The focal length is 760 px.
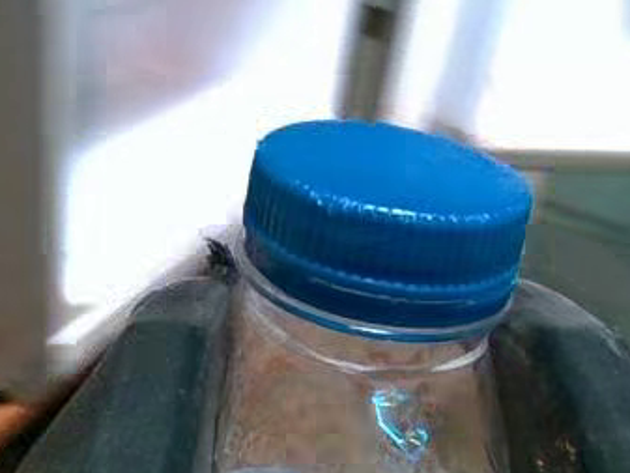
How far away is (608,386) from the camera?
0.225ft

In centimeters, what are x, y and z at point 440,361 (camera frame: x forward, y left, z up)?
(7.7, -1.3, -1.3)

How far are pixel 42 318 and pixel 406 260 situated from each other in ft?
0.86

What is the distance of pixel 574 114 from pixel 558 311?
56.1 centimetres

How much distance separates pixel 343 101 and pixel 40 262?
361mm

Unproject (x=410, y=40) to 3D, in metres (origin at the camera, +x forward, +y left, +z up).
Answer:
(0.564, -0.071, 0.146)

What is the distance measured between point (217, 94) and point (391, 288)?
1.895 feet

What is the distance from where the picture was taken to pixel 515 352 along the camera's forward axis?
0.254 ft

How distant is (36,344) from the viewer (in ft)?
1.03

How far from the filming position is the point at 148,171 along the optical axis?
52.4cm

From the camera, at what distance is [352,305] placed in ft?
0.24

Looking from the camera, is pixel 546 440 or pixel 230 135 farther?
pixel 230 135

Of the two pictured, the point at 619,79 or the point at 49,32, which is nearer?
the point at 49,32

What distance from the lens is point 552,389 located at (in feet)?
0.23

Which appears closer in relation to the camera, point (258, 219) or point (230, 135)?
point (258, 219)

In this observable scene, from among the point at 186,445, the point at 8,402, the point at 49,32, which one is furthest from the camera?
the point at 8,402

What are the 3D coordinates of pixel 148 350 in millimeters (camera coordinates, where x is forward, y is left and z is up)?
(71, 15, -11)

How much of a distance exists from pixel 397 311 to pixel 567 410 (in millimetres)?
18

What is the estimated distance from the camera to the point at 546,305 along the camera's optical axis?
8.0 cm

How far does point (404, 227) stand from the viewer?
7.0 centimetres

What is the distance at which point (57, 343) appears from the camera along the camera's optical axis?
1.037ft

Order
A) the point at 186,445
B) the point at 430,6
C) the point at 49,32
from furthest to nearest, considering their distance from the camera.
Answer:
the point at 430,6 → the point at 49,32 → the point at 186,445
